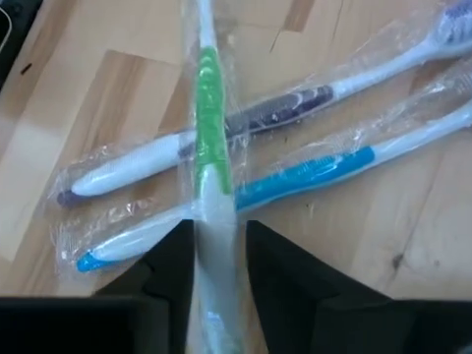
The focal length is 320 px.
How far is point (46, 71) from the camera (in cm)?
16.4
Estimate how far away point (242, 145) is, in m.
0.12
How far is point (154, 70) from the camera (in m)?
0.14
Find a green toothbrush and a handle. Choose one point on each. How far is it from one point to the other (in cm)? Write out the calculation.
Green toothbrush: at (216, 216), depth ~ 10.4 cm
Handle: at (322, 171), depth ~ 10.9 cm
Offset in the image plane ~ 3.9 cm
Depth offset = 10.9 - 10.4 = 0.5 cm
Straight-line distance = sqrt(offset in the image plane**2 + depth offset**2) = sqrt(3.9**2 + 0.5**2) = 3.9 cm
